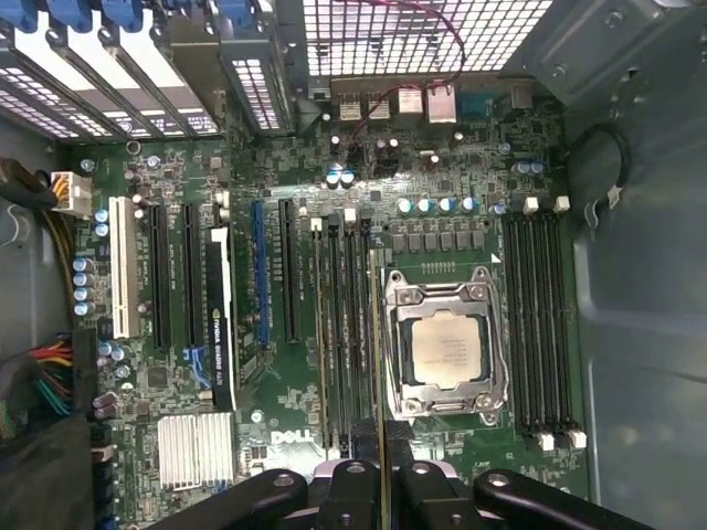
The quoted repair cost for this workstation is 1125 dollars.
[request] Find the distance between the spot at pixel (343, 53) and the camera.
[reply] 225 mm
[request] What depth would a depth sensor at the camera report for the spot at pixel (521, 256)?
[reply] 286 mm
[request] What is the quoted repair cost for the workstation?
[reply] 1125 dollars
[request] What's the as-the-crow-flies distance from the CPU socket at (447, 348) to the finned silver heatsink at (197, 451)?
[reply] 167 mm
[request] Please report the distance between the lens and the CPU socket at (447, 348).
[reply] 276 mm
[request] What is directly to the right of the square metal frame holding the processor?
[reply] A bank of black memory slots is to the right of it.
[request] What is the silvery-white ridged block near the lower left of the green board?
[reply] It is a finned heatsink.
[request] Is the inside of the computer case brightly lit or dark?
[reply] Bright
